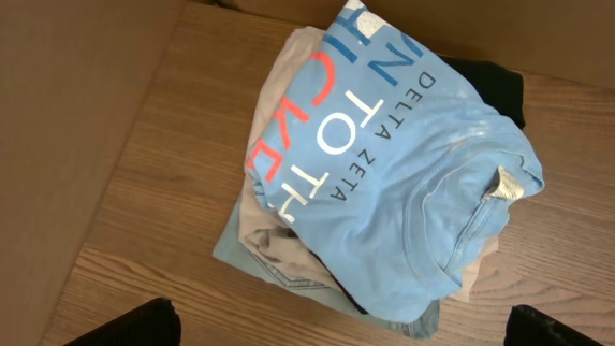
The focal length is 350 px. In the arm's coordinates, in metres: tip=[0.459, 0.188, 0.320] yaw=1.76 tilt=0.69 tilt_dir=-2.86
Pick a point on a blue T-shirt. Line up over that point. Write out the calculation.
Blue T-shirt: at (392, 166)
Where the gripper would land: (359, 288)
Error right in the image ≈ 0.031 m
Error up in the image ≈ 0.108 m
Image right, in the arm's axes = (cos(yaw), sin(yaw)) = (cos(1.76), sin(1.76)) = (-0.188, 0.982)
Image up, in the arm's axes = (-sin(yaw), cos(yaw)) = (-0.982, -0.188)
Move = error right × image right + error up × image up = 0.031 × (-0.188, 0.982) + 0.108 × (-0.982, -0.188) = (-0.112, 0.010) m
Goal = tip + move = (0.459, 0.188) + (-0.112, 0.010) = (0.347, 0.198) m
Distance to move = √((-0.112)² + 0.010²) = 0.112 m
Lined up before moving (within 0.02 m)? 0.112 ≥ 0.02, so no
